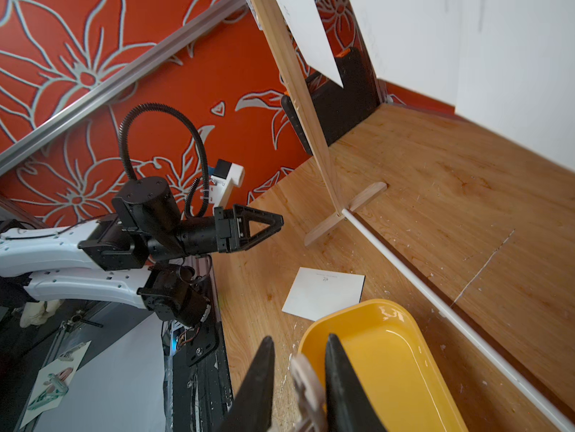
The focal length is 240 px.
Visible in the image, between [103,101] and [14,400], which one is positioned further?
[14,400]

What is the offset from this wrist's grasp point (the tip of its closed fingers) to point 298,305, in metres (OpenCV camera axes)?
(0.015, 0.110, 0.369)

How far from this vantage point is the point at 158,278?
18.75 inches

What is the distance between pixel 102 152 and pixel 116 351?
46.9cm

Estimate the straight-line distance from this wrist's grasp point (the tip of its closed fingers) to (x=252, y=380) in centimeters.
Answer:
2.8

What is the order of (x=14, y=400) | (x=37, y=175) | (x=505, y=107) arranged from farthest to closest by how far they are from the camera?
(x=14, y=400) → (x=37, y=175) → (x=505, y=107)

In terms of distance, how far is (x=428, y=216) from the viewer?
1.465ft

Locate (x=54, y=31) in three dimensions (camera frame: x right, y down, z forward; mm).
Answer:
(-470, -350, 509)

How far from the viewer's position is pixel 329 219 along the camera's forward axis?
55.3 centimetres

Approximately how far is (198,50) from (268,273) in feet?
1.753

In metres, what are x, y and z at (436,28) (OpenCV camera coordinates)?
(0.079, -0.092, 0.121)

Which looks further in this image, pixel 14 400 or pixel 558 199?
pixel 14 400

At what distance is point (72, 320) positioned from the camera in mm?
825

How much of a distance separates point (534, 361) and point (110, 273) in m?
0.646

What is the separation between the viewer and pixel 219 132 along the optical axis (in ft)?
2.327

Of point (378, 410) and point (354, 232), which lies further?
point (354, 232)

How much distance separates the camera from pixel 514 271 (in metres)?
0.326

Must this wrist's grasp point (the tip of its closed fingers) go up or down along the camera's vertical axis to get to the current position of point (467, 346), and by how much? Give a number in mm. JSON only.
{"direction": "down", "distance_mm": 108}

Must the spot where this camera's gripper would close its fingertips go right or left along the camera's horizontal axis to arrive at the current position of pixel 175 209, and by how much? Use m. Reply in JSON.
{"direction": "left", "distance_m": 0.169}

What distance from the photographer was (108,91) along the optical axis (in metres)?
0.567

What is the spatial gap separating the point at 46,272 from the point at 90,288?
81mm

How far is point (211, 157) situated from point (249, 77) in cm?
23.9

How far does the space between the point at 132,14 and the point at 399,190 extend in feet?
2.242

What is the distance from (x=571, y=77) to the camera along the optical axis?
7.9cm

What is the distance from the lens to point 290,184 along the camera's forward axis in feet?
2.462

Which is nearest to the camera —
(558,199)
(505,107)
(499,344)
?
(505,107)

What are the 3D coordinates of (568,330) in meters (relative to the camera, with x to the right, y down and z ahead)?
(0.329, 0.125, 0.266)
